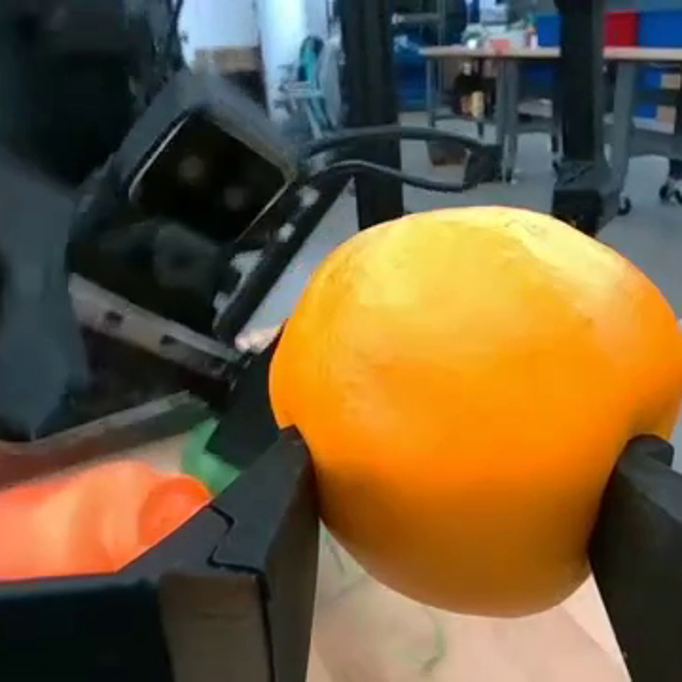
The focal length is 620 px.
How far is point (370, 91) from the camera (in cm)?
52.2
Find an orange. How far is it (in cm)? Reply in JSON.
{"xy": [480, 362], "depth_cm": 8.6}
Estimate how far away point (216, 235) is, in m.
0.223
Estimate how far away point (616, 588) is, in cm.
8.7
